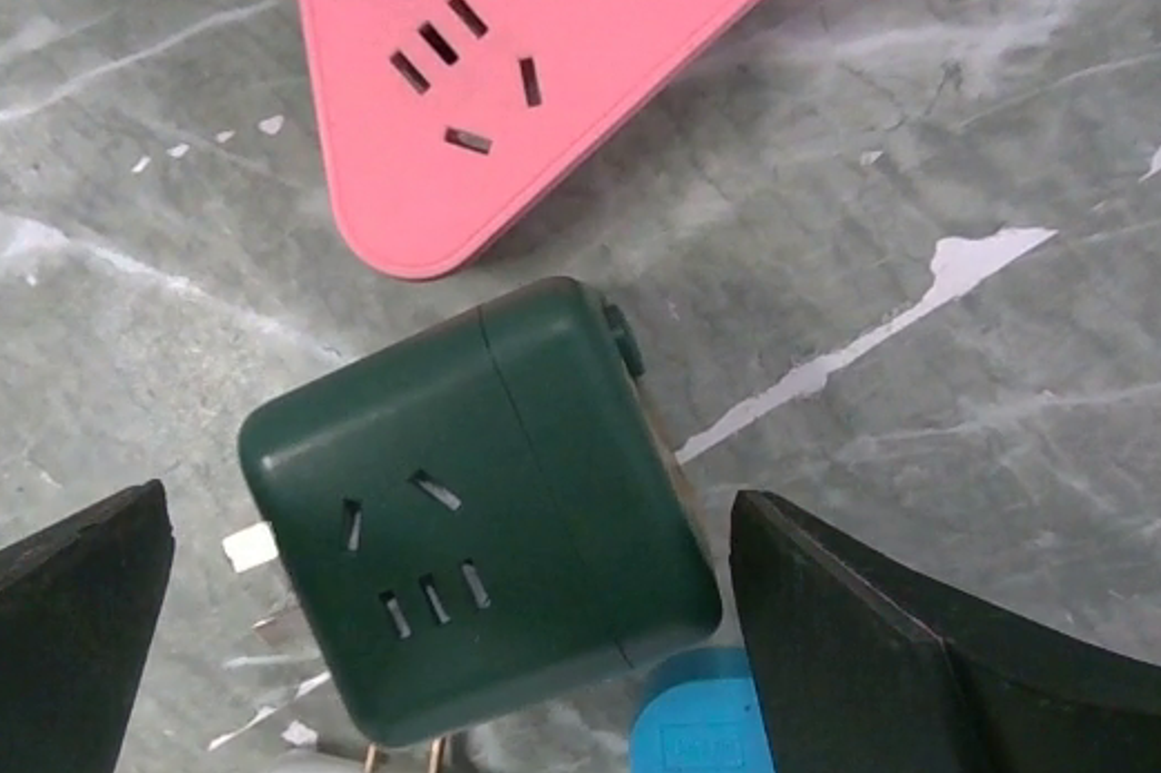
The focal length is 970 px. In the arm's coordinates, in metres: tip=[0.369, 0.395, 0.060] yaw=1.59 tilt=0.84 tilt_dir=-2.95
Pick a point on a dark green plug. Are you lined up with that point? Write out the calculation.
Dark green plug: at (460, 484)
Going straight down, the gripper lands at: (450, 511)
Gap right in the image ~ 0.005 m
Gap up in the image ~ 0.006 m
Image right, in the arm's axes = (cos(yaw), sin(yaw)) = (cos(1.59), sin(1.59)) = (-0.019, 1.000)
Image up, in the arm's axes = (-sin(yaw), cos(yaw)) = (-1.000, -0.019)
Move = gap right * image right + gap up * image up = 0.005 * (-0.019, 1.000) + 0.006 * (-1.000, -0.019) = (-0.006, 0.005) m
Goal = tip + move = (0.369, 0.395) + (-0.006, 0.005) = (0.363, 0.400) m
Distance to move = sqrt((-0.006)**2 + 0.005**2) = 0.008 m
Lined up (within 0.02 m)? 0.008 < 0.02, so yes
